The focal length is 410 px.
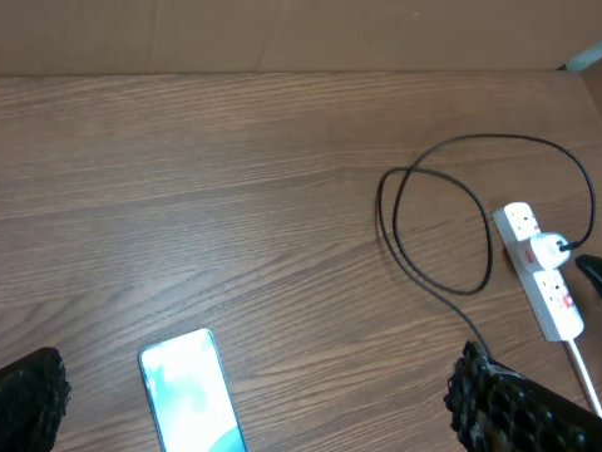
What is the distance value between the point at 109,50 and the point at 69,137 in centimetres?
10.9

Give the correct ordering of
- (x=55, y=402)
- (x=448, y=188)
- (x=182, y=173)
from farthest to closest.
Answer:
1. (x=448, y=188)
2. (x=182, y=173)
3. (x=55, y=402)

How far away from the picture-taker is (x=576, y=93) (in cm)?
88.6

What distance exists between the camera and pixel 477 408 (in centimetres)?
9.3

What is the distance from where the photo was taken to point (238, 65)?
0.54 metres

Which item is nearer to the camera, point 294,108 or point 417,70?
point 294,108

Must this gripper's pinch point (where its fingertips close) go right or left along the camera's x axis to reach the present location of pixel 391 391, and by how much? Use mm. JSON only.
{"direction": "right", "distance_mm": 117}

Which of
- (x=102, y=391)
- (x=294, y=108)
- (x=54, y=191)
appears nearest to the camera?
(x=102, y=391)

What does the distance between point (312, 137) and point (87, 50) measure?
0.973 feet

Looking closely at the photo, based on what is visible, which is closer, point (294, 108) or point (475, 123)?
point (294, 108)

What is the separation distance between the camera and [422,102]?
0.68 metres

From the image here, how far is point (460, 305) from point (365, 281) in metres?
0.15

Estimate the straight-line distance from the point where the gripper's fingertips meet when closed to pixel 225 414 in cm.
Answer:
35.0

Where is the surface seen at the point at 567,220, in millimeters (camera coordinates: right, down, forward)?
(456, -10, 737)

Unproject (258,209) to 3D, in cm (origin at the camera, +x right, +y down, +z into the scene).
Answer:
(-5.2, -2.1, 49.9)

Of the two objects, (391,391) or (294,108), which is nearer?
(391,391)

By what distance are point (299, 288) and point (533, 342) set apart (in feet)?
1.23

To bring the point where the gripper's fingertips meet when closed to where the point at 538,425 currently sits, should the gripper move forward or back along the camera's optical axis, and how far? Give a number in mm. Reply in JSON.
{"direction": "back", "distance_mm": 21}

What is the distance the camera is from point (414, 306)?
1.795ft

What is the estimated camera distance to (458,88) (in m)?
0.73

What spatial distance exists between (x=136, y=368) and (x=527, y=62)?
847mm

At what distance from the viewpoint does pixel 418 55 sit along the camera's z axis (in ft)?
2.16

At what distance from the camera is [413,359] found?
521 millimetres

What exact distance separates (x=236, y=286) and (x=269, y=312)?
0.154 ft

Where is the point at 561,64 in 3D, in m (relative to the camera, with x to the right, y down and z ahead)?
(0.522, -0.325, 0.862)

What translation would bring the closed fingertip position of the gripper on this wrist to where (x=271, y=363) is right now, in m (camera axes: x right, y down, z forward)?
(-0.024, 0.117, 0.350)

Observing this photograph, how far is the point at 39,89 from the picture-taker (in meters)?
0.43
